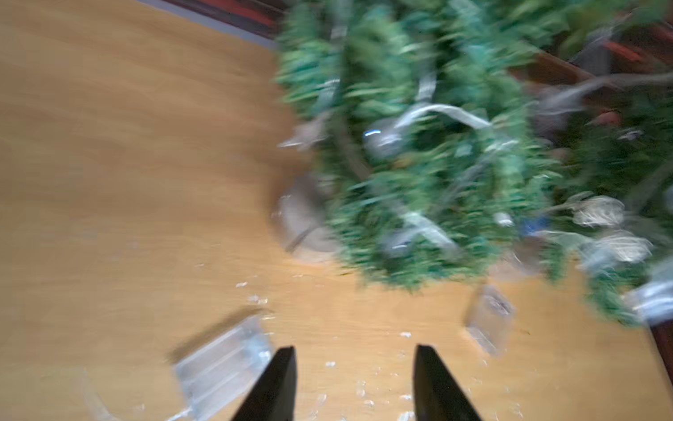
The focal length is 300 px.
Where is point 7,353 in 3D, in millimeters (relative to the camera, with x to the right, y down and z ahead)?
(-255, 103, 251)

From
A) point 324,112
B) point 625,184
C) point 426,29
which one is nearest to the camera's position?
point 426,29

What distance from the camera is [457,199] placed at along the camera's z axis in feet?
0.561

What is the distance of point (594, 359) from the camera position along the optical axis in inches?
19.42

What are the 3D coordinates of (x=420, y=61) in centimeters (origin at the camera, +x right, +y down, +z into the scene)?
(3.7, -6.1, 12.7)

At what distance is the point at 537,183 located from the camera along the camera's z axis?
19.0 centimetres

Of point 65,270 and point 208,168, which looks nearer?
point 65,270

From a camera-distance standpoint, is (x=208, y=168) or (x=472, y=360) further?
(x=472, y=360)

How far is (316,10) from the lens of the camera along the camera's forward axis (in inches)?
5.96

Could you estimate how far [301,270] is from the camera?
36.1 centimetres

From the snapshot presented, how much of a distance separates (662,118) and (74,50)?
2.010ft

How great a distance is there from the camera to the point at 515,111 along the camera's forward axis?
140 mm

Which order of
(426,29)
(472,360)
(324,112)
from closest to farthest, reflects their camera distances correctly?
(426,29) < (324,112) < (472,360)

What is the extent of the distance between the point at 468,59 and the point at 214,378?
1.012 ft

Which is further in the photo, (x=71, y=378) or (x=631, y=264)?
(x=631, y=264)

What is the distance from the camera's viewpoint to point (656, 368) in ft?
1.797

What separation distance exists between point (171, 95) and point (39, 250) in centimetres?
20.1

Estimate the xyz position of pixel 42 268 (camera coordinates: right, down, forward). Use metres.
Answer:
(-0.255, 0.046, 0.275)

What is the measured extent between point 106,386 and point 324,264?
8.69 inches

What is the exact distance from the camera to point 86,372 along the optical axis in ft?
0.863

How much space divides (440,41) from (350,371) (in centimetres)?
32.3

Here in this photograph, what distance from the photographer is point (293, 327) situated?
0.335 metres

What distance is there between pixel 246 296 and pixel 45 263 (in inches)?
6.83
